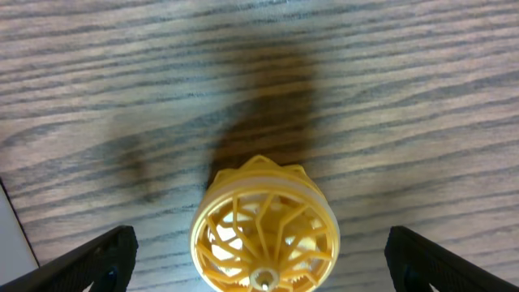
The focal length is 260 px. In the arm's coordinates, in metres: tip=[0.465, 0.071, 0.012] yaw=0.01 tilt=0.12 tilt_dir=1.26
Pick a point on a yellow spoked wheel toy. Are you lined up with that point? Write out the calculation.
Yellow spoked wheel toy: pixel (263, 235)
Going straight down, the gripper lands at: (256, 241)
Offset right in the image ≈ 0.002 m
Offset up in the image ≈ 0.011 m
Image right, in the arm's axes = (cos(yaw), sin(yaw)) = (cos(0.01), sin(0.01)) = (1.000, 0.010)
Image up, in the arm's axes = (-sin(yaw), cos(yaw)) = (-0.010, 1.000)
Move = offset right × image right + offset up × image up = 0.002 × (1.000, 0.010) + 0.011 × (-0.010, 1.000) = (0.002, 0.011) m
Goal = tip + move = (0.465, 0.071) + (0.002, 0.011) = (0.467, 0.082) m
Distance to move = √(0.002² + 0.011²) = 0.011 m
Lined up (within 0.02 m)? 0.011 < 0.02, so yes
